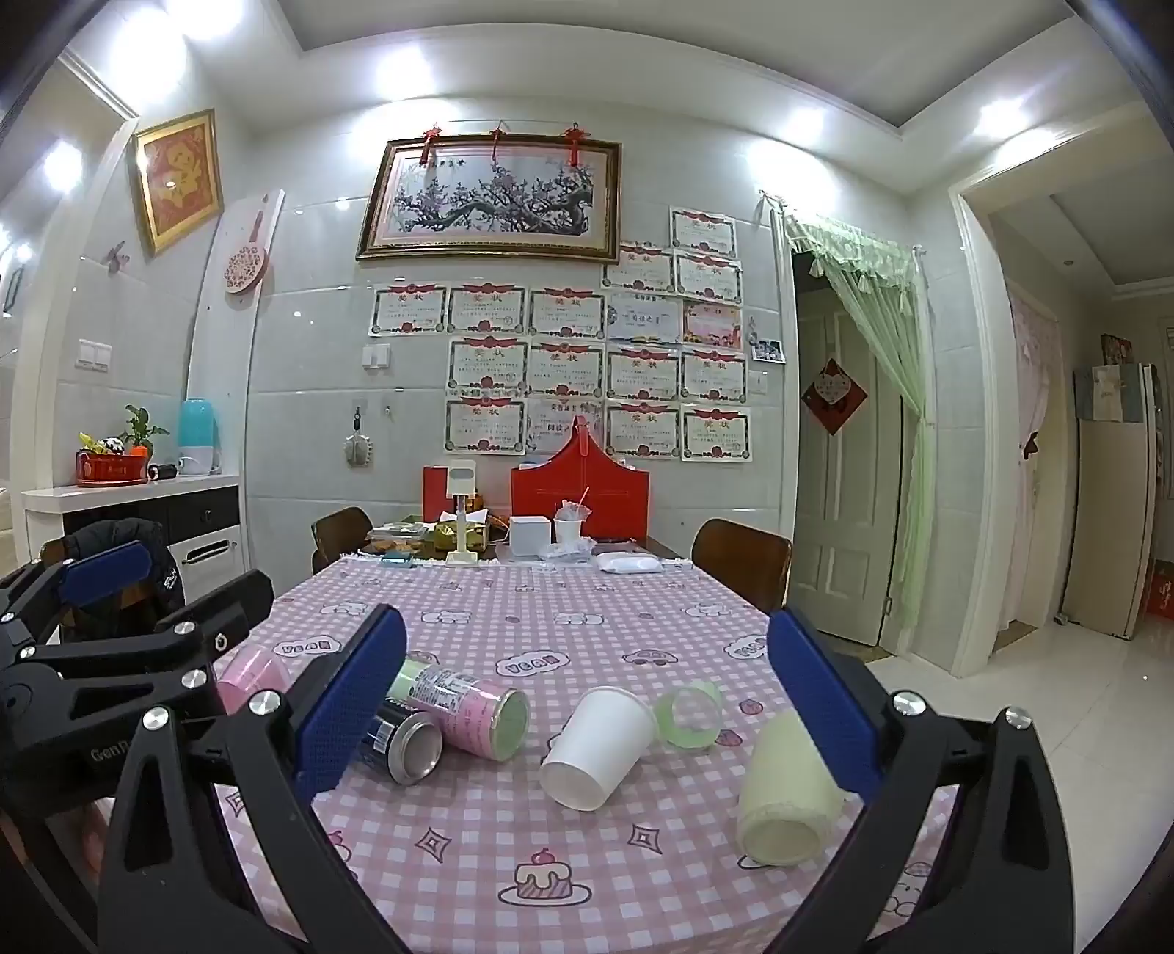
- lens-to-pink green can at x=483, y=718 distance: 30.9 centimeters
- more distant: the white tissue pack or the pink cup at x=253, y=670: the white tissue pack
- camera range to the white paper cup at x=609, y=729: 29.7 centimeters
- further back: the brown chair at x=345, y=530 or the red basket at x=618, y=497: the red basket
